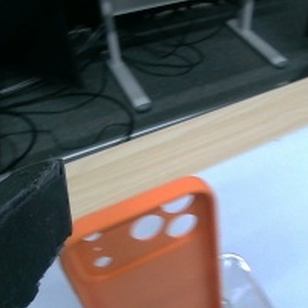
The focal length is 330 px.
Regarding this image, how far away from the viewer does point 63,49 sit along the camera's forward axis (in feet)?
4.30

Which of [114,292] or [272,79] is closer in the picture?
[114,292]

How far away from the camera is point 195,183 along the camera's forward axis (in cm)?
15.6

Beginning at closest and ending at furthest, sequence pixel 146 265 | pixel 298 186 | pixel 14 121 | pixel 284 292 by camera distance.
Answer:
pixel 146 265
pixel 284 292
pixel 298 186
pixel 14 121

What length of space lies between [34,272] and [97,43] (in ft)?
6.30

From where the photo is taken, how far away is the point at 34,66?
145.2 centimetres

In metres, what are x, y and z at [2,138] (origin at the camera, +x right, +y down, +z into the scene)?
(-0.605, -0.063, 1.448)

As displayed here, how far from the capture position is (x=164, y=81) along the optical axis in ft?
5.29

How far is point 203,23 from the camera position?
1.95 metres

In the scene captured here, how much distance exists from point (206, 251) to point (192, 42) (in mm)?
1776

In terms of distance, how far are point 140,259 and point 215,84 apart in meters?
1.48

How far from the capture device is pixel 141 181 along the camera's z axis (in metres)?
0.38

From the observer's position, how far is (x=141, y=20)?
2013 millimetres

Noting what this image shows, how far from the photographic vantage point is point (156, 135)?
1.402ft

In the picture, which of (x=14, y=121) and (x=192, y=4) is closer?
(x=14, y=121)

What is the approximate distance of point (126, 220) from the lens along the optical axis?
14.8 centimetres

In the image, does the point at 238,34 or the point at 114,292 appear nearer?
the point at 114,292

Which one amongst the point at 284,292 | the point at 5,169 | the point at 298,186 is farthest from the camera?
the point at 5,169

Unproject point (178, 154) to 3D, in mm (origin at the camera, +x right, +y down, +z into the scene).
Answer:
(31, 0, 404)

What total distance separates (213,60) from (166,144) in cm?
140.5

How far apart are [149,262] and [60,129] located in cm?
134.1

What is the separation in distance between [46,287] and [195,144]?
219mm

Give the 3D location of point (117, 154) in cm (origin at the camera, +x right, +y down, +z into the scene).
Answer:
(-4.2, 0.0, 41.2)
